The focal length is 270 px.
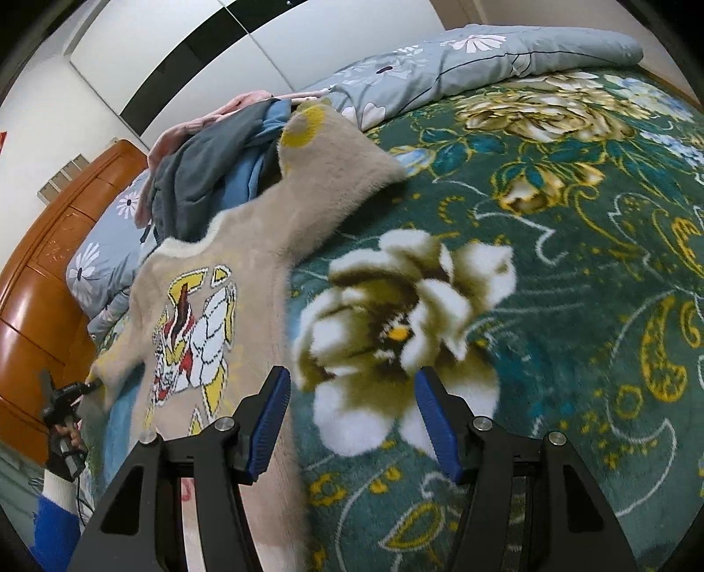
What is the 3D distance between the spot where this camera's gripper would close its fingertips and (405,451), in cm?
4.8

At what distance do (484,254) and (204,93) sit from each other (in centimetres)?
193.1

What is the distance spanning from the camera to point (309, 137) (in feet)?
0.70

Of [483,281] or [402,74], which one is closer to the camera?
[483,281]

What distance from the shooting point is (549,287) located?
122mm

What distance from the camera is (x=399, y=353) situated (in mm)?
152

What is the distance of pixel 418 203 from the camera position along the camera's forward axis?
0.21m

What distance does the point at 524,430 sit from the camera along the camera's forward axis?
96 millimetres

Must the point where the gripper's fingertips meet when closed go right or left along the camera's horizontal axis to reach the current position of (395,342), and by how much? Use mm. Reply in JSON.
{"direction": "right", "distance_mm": 25}

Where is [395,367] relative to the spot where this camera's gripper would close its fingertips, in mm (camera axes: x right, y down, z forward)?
(24, 0, 20)

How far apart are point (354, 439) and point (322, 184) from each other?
0.20m

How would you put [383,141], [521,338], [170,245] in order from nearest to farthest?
[521,338] < [383,141] < [170,245]

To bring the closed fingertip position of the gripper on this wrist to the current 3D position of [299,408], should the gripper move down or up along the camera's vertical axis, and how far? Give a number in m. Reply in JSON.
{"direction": "down", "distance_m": 0.032}

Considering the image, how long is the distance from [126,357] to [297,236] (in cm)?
39.4

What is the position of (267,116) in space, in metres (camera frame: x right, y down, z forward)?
(-0.136, -0.301, 0.347)

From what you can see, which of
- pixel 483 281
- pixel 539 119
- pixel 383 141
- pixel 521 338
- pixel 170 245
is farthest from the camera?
pixel 170 245

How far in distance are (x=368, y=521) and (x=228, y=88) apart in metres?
1.96

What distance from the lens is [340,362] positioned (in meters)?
0.17

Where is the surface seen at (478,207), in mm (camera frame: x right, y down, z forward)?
(96, -72, 177)

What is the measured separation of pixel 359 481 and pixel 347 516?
0.075ft

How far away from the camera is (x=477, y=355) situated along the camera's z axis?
0.13 meters

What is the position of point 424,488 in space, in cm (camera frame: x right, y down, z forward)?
(3.6, 9.0, 10.5)

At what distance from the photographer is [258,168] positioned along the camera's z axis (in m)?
0.35

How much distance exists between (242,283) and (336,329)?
124mm

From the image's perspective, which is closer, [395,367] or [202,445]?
[202,445]

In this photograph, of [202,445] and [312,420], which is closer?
[202,445]

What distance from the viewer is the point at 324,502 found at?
0.12 metres
